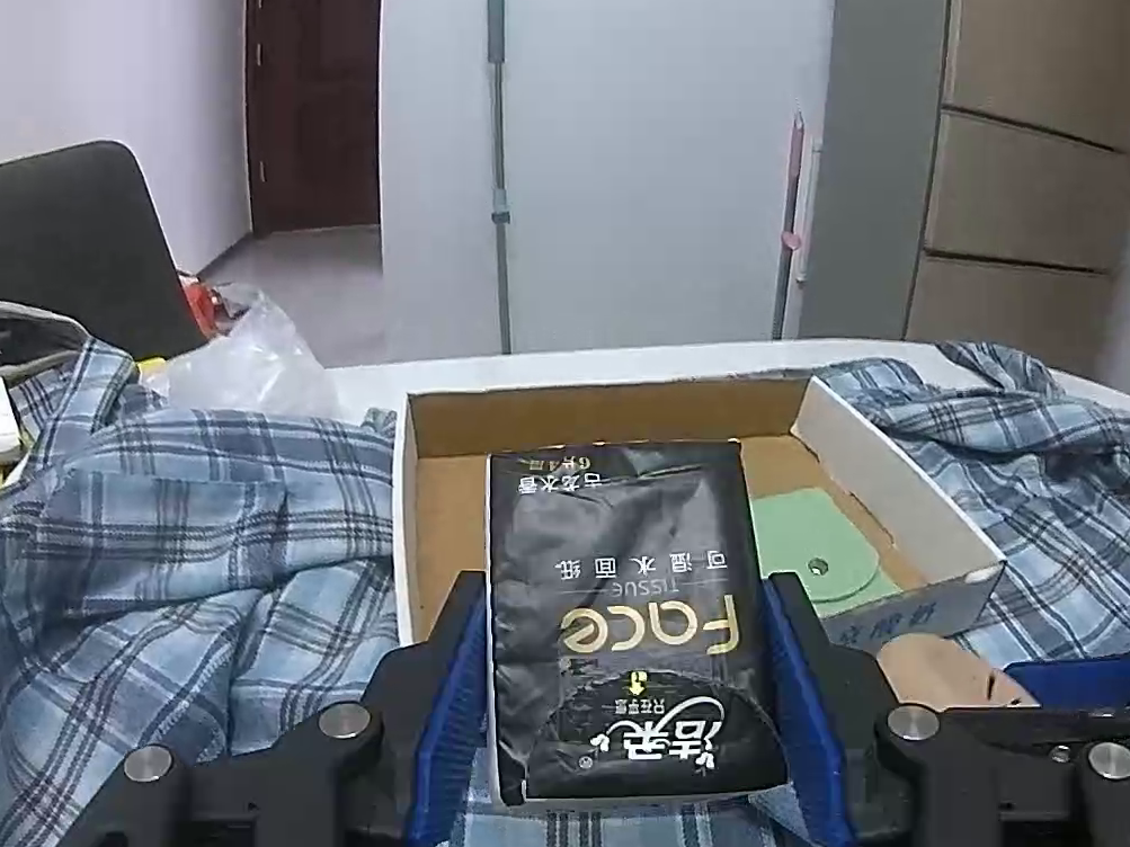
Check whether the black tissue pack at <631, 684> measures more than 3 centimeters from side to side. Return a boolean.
true
